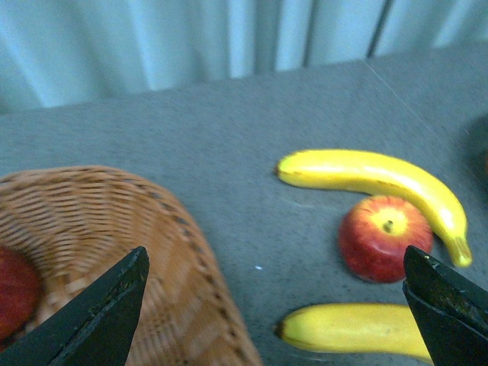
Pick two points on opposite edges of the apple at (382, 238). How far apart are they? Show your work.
True size ≈ 7.1 cm
Endpoints: (350, 269), (415, 207)
Size in the image = √((415 - 350)² + (269 - 207)²) = 90 px
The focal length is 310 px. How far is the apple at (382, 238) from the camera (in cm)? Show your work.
Depth = focal length · true size / size in the image = 310 · 7.1 / 90 = 24.5 cm
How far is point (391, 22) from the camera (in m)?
0.46
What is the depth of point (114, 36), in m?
0.38
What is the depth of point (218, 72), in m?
0.46
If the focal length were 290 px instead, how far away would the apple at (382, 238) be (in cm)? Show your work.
Depth = focal length · true size / size in the image = 290 · 7.1 / 90 = 22.9 cm
